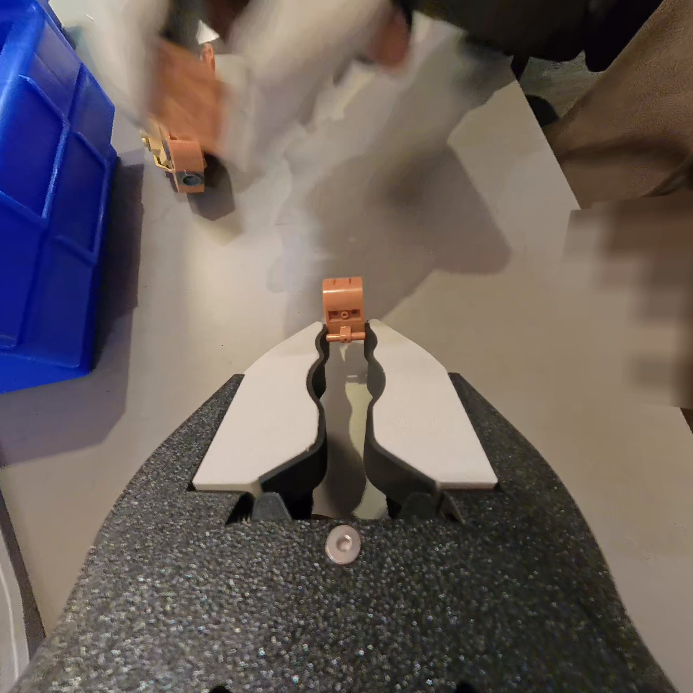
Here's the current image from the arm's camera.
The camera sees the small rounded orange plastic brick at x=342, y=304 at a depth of 4.6 inches.
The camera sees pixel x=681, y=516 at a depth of 4.9 inches.
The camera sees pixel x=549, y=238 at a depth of 7.0 inches.
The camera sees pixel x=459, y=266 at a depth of 6.9 inches.
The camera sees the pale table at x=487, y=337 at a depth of 6.3 inches.
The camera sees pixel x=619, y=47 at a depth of 8.9 inches.
